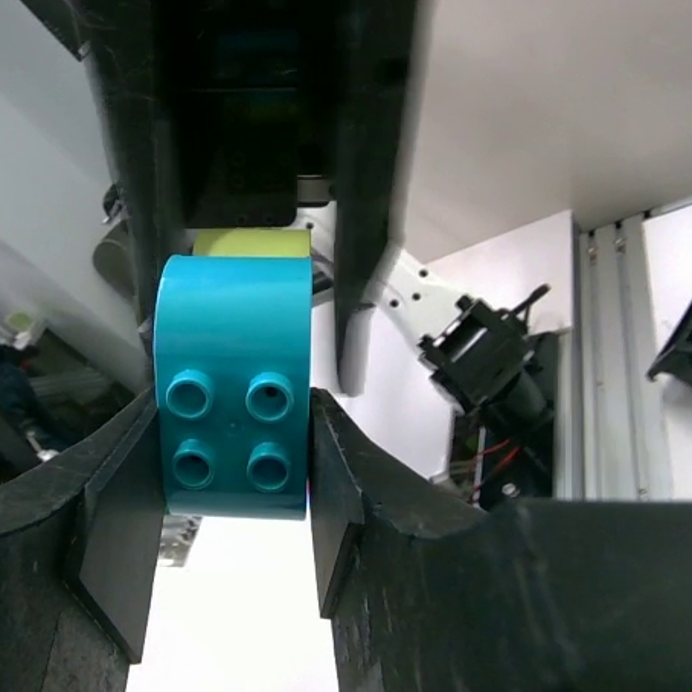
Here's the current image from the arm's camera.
**Grasp planning: width of the cyan lego near (235, 389) in centimetres?**
3.1

**What distance is there between the green lego near (252, 241) and the cyan lego near (235, 389) in centimetres?**
5.8

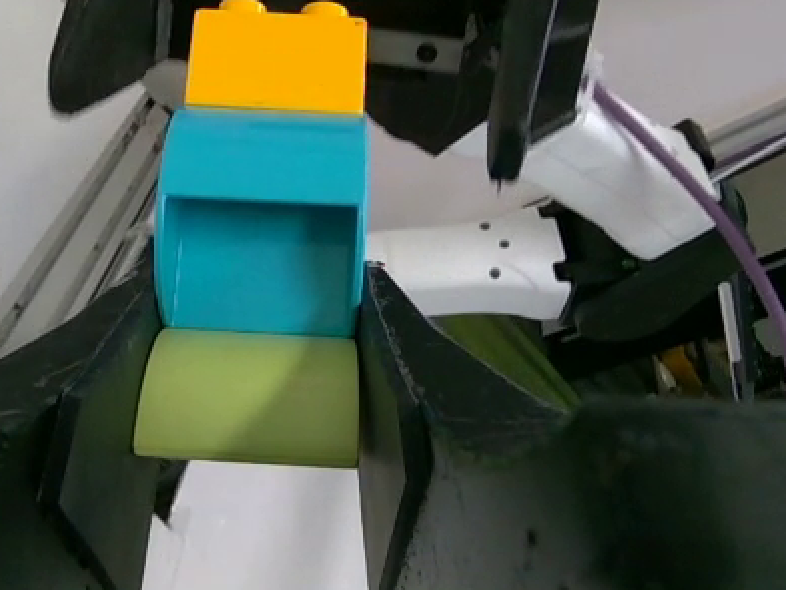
**Grasp planning: width of the orange-yellow lego near (277, 59) in centimetres?**
3.1

**What distance is there between the orange-yellow lego near (277, 59) and the lime green lego near (251, 398) in centimetres?**
5.8

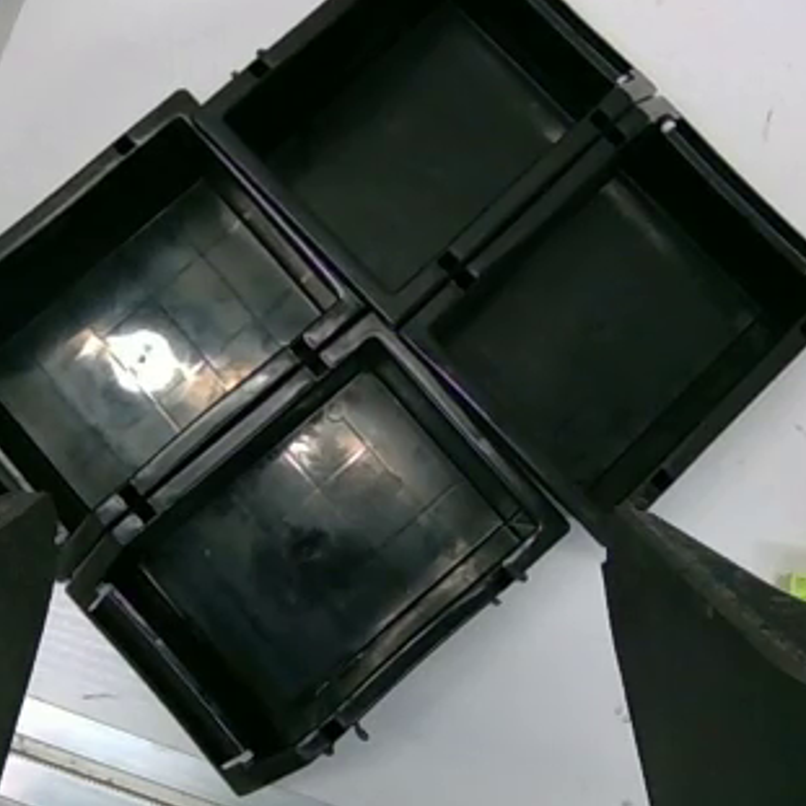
**Grasp planning: width of the black tray in centimetres?**
33.1

